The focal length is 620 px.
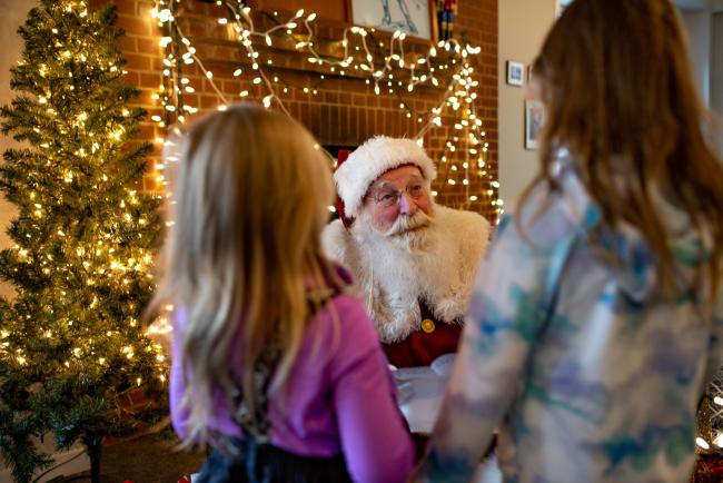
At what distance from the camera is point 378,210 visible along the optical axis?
2.28 m

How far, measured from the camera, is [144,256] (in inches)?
91.4

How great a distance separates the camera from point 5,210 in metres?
2.51

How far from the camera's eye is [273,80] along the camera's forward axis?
341 cm

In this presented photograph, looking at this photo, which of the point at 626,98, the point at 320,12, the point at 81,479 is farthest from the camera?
the point at 320,12

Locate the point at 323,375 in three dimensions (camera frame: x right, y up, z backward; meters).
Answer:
(-0.05, -0.18, -0.85)

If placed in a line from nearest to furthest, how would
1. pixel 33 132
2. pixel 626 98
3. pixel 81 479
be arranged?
pixel 626 98 → pixel 33 132 → pixel 81 479

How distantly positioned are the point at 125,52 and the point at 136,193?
0.82 metres

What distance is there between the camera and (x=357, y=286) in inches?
84.7

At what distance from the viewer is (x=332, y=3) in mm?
3688

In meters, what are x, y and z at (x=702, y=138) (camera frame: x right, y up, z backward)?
(0.47, 0.14, -0.85)

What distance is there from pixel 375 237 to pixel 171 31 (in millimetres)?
1523

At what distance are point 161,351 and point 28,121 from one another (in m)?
0.96

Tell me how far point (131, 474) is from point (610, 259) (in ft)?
8.32

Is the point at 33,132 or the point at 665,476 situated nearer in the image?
the point at 665,476

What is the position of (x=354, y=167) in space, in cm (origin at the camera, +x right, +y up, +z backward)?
(-3, 28, -236)

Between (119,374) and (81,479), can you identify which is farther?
(81,479)

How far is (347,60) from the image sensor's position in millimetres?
3713

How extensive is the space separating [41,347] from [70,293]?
204 millimetres

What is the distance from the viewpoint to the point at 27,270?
2123mm

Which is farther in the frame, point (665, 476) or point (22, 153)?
point (22, 153)

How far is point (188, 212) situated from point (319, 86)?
295 cm

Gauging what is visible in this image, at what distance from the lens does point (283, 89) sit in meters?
3.46
